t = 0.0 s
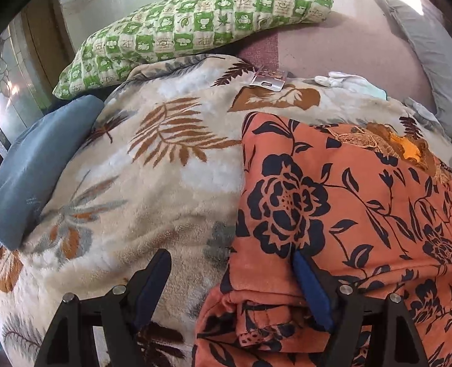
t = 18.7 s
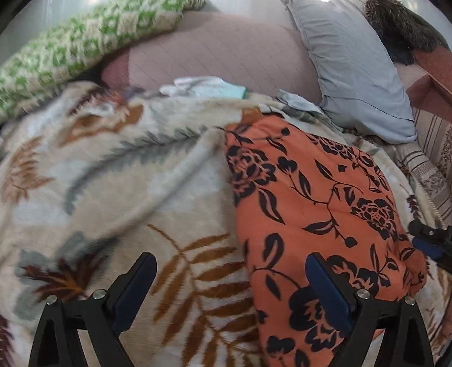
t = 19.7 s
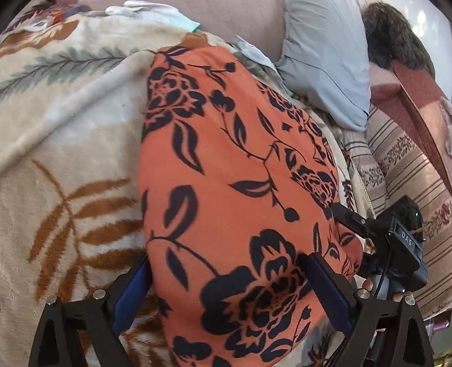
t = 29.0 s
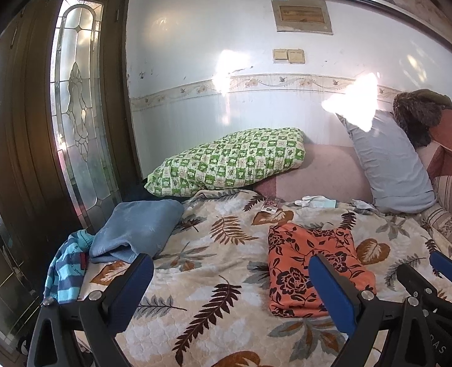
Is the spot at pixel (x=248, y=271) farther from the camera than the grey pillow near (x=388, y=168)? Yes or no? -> no
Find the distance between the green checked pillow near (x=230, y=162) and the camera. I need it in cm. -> 75.7
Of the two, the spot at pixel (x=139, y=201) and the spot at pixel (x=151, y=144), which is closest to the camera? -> spot at pixel (x=139, y=201)
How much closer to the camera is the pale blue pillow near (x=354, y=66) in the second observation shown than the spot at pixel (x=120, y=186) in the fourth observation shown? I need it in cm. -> 87.6
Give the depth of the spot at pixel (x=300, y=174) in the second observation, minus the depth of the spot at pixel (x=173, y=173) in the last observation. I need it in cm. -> -57.2
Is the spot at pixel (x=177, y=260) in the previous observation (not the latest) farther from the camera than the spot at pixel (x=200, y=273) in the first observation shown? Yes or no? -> no
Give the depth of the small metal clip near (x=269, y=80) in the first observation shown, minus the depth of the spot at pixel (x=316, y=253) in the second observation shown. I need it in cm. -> 21.8
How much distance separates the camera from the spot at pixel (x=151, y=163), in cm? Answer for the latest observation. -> 136.3
